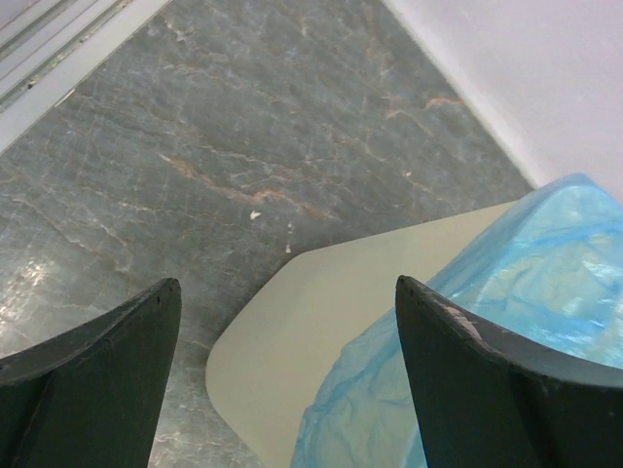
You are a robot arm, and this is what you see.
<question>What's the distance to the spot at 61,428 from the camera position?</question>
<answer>7.0 cm</answer>
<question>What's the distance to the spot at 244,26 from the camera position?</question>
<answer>41.6 cm</answer>
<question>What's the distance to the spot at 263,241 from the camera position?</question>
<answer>40.3 cm</answer>
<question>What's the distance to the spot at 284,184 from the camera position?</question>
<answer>42.1 cm</answer>
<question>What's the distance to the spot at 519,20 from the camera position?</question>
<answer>48.6 cm</answer>
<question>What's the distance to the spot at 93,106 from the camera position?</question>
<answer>33.8 cm</answer>
